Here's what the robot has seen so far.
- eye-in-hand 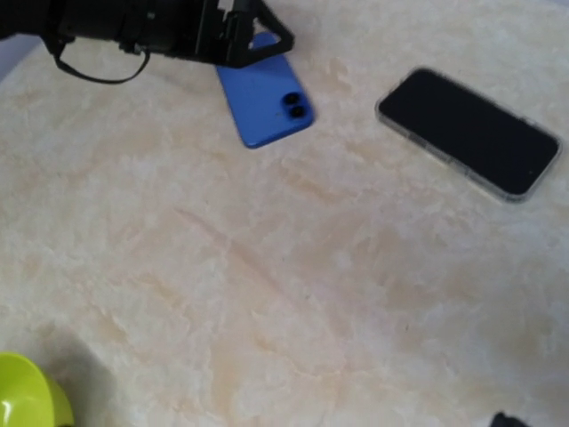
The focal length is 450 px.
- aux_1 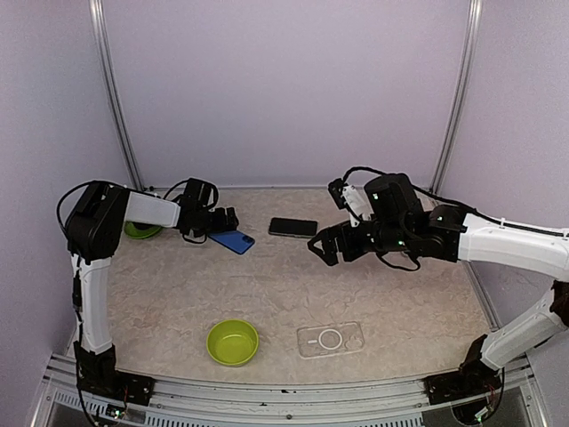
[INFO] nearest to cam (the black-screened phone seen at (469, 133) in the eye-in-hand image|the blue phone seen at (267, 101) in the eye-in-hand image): The black-screened phone
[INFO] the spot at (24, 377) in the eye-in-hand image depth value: 33 cm
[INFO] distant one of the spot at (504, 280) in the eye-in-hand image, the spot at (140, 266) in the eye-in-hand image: The spot at (140, 266) in the eye-in-hand image
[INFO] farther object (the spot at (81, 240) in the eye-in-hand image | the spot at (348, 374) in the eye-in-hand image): The spot at (81, 240) in the eye-in-hand image
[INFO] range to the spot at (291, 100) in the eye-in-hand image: 41 cm
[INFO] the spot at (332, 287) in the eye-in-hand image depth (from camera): 33 cm
